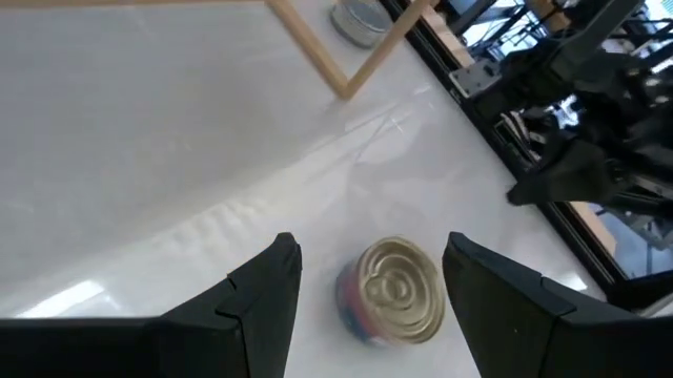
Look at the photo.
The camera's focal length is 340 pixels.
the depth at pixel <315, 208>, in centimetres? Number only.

31.7

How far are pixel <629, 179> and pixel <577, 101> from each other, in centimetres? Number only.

9.1

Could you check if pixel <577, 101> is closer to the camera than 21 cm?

No.

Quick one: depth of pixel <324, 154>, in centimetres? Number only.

35.4

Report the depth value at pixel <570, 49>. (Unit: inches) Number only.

17.0

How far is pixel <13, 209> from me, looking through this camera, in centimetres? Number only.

20.1

